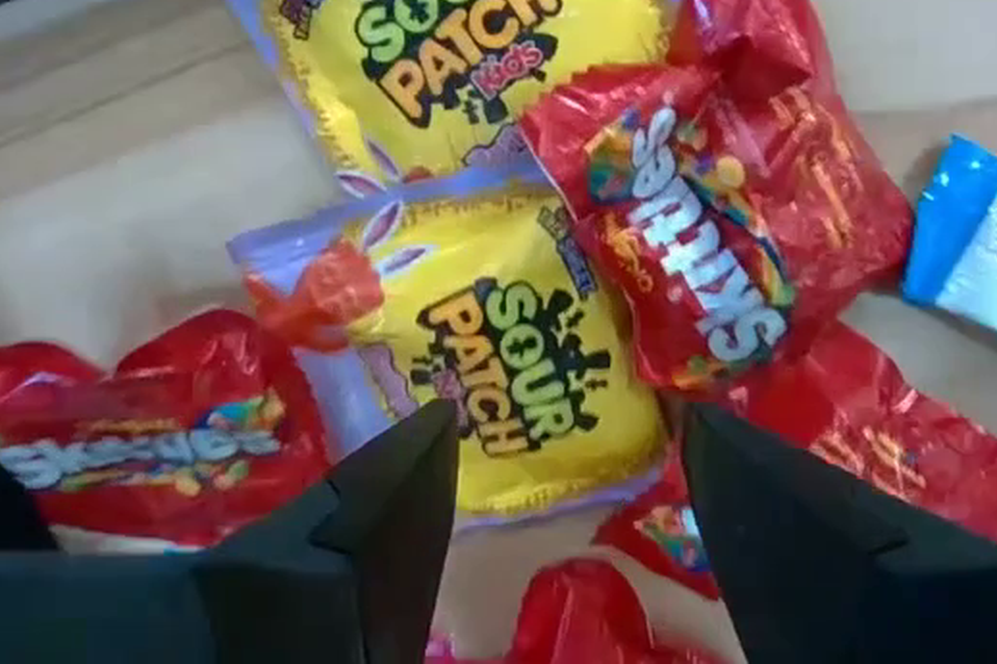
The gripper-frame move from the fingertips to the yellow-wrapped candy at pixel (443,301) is 26 mm left, 16 mm up and 25 mm forward.
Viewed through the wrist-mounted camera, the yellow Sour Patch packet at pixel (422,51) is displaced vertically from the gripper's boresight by 64 mm up.
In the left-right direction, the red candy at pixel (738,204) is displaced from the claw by 31 mm right.
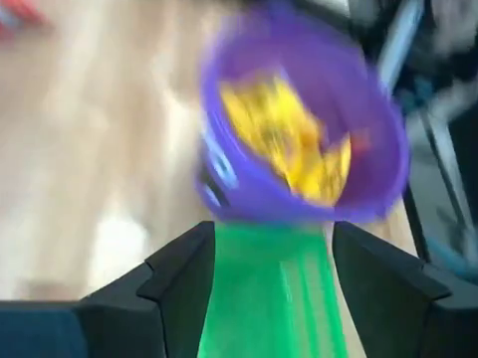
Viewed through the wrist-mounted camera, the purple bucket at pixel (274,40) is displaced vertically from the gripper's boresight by 74 mm up.
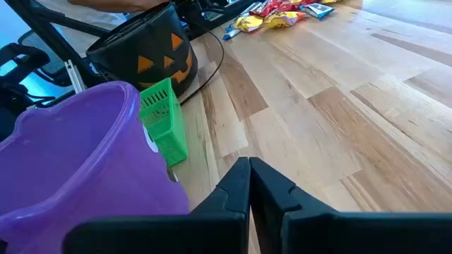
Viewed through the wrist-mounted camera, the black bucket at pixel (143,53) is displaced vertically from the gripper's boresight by 38 mm up.
